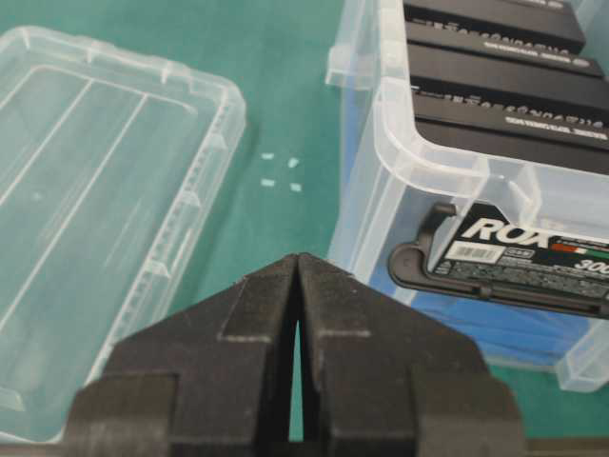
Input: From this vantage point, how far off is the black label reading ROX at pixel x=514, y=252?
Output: ~299mm
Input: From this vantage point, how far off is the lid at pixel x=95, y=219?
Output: ~400mm
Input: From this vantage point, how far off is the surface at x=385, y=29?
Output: ~303mm
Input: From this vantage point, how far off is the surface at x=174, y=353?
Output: ~78mm
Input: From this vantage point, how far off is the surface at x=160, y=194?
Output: ~424mm
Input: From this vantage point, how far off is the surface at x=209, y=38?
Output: ~555mm
